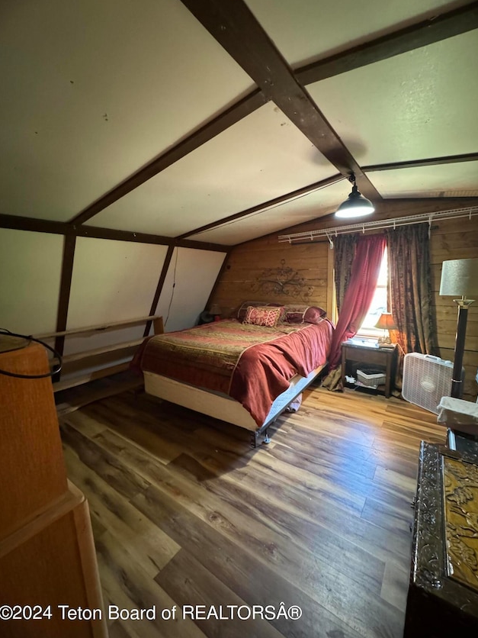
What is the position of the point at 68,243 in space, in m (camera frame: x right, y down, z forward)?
(-1.57, -0.70, 2.30)

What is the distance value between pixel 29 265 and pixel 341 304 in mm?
3362

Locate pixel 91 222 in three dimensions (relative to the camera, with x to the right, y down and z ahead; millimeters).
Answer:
(-1357, -889, 2301)

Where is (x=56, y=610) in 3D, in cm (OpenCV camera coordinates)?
(-45, 72, 63)

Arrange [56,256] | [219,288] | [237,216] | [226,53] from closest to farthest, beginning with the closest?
[226,53], [56,256], [237,216], [219,288]

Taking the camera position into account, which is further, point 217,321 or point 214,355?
point 217,321

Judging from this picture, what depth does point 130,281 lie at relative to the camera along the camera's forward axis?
3129 millimetres

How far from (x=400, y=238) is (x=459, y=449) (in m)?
2.22

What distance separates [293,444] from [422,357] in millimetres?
1649

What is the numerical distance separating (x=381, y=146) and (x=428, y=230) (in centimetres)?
148

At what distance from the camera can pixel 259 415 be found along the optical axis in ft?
6.34

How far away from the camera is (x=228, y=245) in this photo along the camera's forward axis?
13.7 feet

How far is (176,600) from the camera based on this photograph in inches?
44.5

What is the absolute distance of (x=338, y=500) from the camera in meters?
1.60

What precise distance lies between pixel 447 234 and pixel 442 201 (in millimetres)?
365

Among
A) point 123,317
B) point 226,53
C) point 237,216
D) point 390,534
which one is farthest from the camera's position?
point 123,317

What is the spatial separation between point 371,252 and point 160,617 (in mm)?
3451

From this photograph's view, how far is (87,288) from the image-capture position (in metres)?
2.74

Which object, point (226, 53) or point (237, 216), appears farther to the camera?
point (237, 216)

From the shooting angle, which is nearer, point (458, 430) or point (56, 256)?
point (458, 430)

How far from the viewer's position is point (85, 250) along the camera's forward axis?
2466 mm

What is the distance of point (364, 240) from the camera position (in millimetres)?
3066

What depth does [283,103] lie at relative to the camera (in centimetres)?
123
